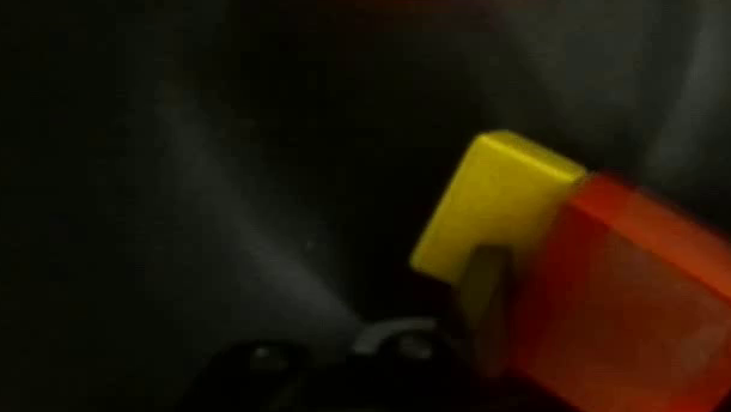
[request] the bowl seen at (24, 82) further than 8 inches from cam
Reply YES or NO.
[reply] NO.
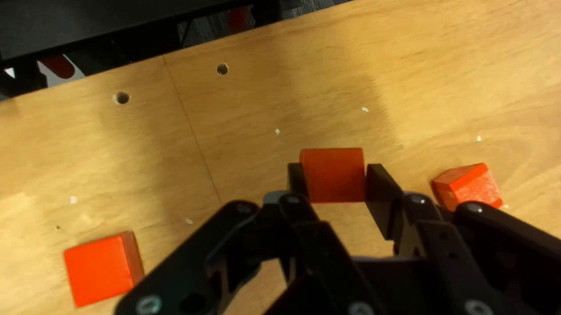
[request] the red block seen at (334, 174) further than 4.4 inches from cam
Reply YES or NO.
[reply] YES.
